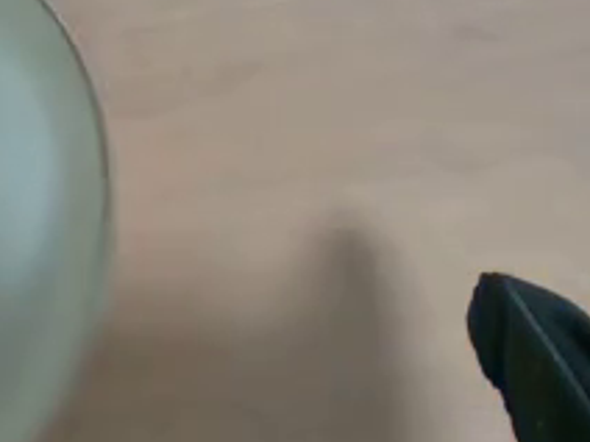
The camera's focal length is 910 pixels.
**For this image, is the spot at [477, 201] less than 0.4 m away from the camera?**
yep

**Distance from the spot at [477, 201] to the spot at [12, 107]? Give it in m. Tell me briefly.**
It's about 0.085 m.

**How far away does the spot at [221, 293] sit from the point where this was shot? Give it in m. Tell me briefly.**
It's 0.158 m away.

